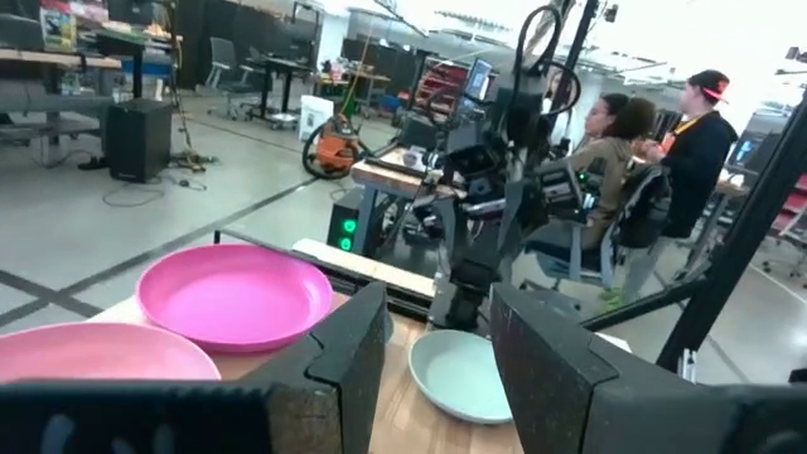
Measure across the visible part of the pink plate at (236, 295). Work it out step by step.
True size: about 19.2 cm
Opposite edges: (138, 298), (332, 298)
Size in the image = 332 - 138 = 194 px
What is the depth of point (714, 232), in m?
3.544
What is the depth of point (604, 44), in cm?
450.6
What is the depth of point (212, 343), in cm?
35.6
